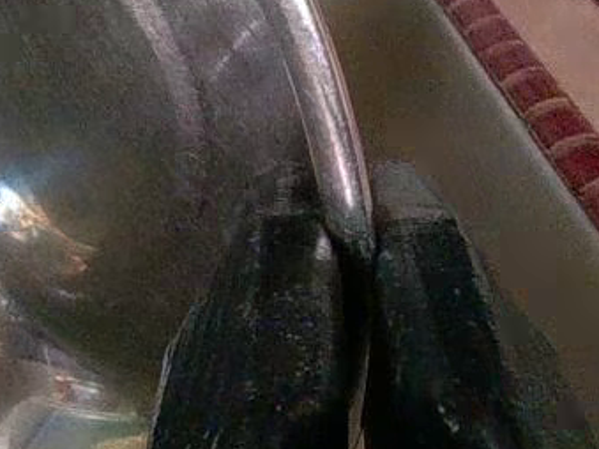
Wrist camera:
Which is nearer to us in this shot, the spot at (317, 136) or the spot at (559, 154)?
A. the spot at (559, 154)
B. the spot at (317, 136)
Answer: B
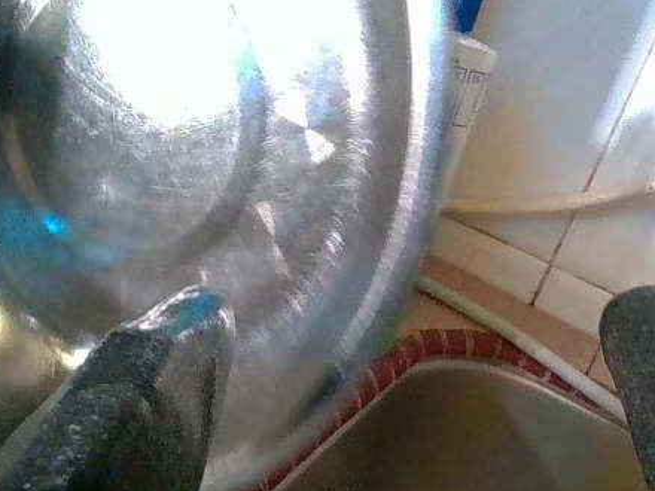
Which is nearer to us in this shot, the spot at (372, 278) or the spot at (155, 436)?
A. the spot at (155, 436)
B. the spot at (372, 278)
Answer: A
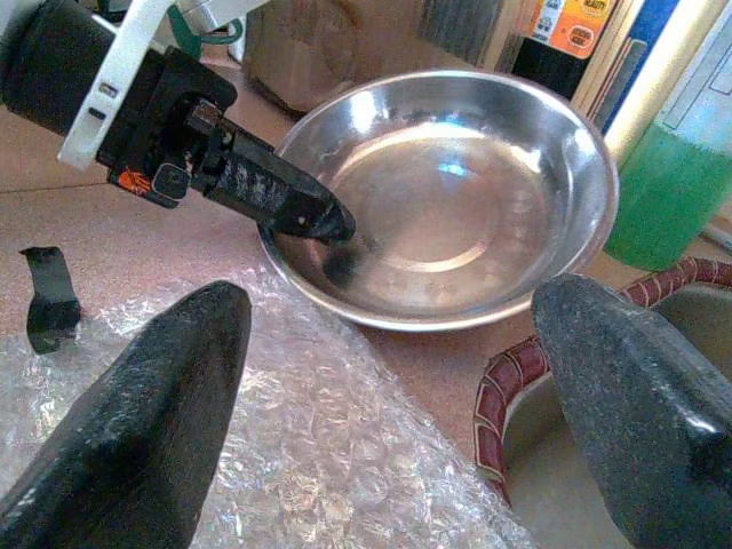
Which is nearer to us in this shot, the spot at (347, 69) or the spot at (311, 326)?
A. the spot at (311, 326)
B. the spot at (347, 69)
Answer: A
